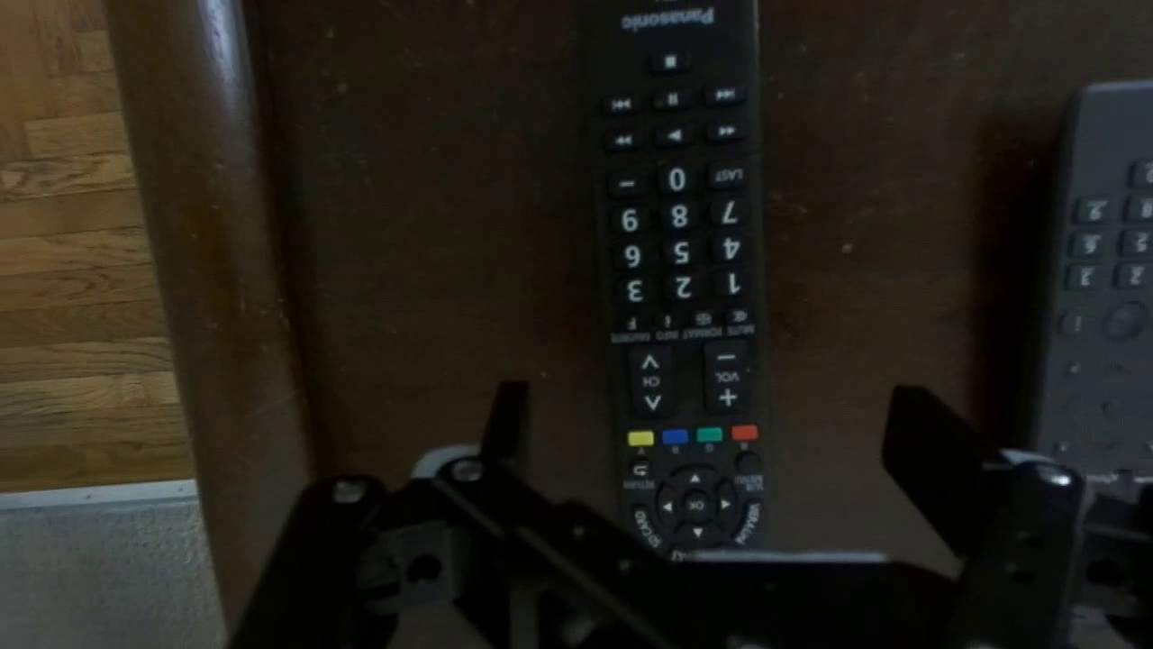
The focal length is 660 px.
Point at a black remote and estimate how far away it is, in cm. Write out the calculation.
Pixel: (674, 100)
Edge pixels: (604, 280), (763, 275)
Apparent size = sqrt((763 - 604)**2 + (280 - 275)**2) = 159 px
Physical size ~ 4.8 cm
Depth = focal length * physical size / apparent size = 660 * 4.8 / 159 = 19.9 cm
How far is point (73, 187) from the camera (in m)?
0.942
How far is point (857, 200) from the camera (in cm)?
21.4
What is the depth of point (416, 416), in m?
0.241
